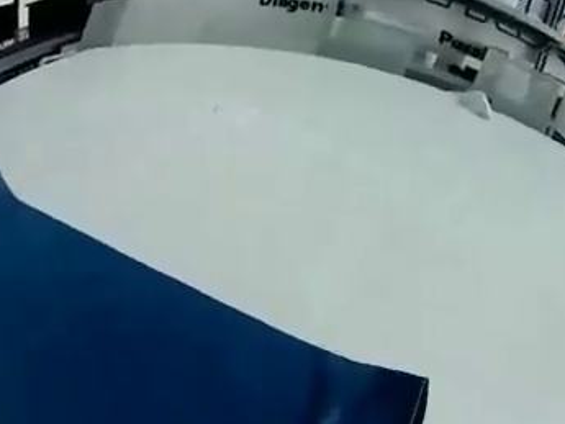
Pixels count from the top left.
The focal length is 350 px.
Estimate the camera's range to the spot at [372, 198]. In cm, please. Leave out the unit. 25.8
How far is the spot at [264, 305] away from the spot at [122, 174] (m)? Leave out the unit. 0.166
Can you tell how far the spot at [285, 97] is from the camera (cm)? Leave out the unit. 45.8
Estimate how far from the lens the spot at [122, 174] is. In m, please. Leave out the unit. 0.251
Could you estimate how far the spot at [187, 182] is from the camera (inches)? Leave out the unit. 9.7
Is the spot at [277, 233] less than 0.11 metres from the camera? no
